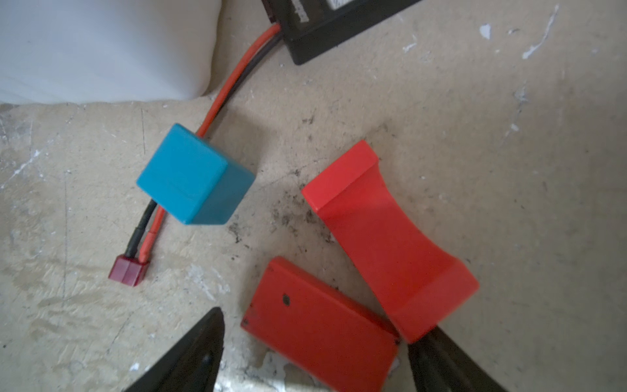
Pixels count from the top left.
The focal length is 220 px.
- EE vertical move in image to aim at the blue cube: Up.
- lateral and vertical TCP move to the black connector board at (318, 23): 0.5 cm to the right and 10.8 cm up.
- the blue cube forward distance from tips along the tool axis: 2.2 cm.
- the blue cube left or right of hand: Left.
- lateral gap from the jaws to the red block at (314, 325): 0.2 cm to the right.
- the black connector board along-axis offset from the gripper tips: 6.4 cm.
